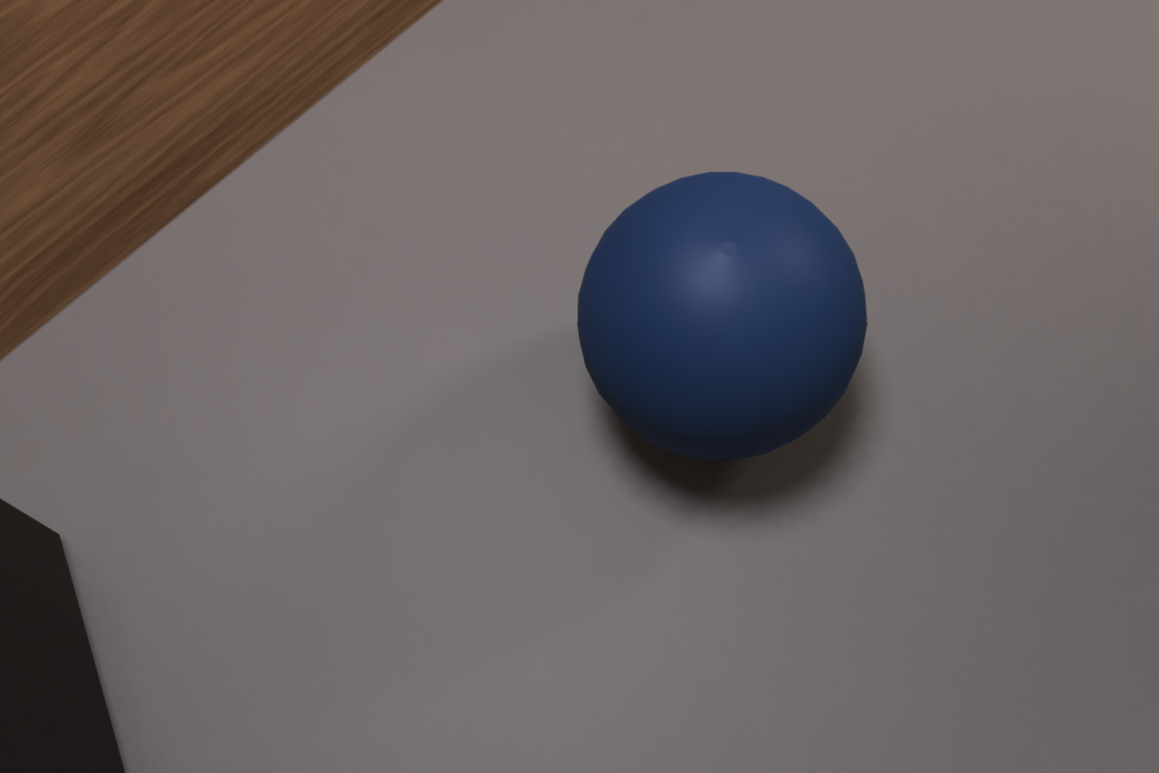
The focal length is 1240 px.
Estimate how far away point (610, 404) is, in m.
0.284
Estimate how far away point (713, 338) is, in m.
0.257
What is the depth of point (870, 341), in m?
0.322
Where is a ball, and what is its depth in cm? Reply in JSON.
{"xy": [722, 316], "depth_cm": 25.7}
